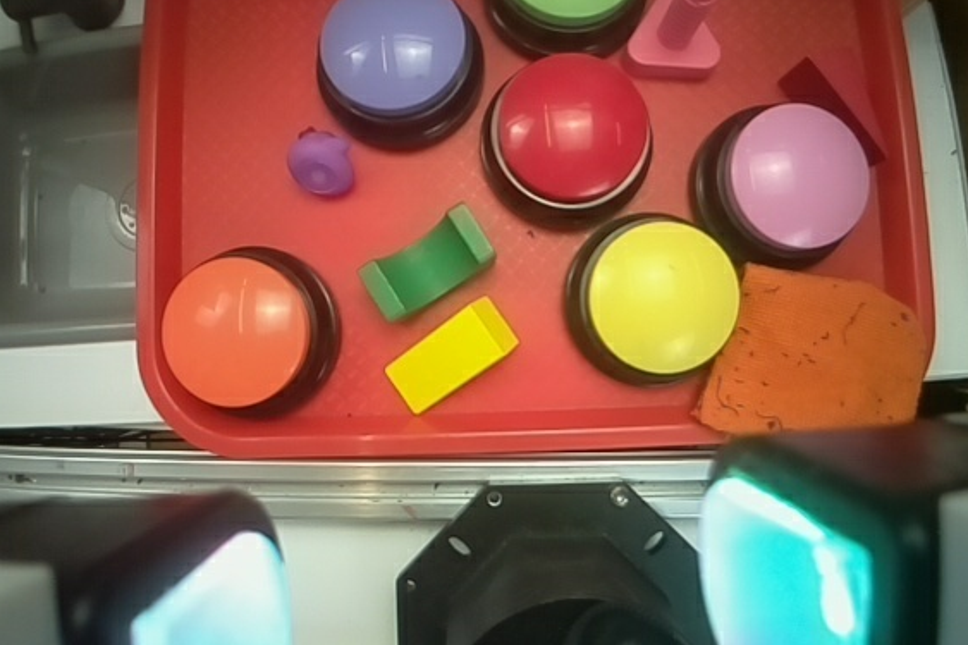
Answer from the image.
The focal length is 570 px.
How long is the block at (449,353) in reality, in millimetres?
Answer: That's around 64 mm.
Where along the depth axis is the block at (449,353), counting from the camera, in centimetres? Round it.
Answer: Roughly 28 cm from the viewpoint.
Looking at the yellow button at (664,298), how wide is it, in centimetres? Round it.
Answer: Maybe 7 cm.
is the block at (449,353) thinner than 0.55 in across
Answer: No
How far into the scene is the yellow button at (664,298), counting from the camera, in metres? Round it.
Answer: The yellow button at (664,298) sits about 0.26 m away.
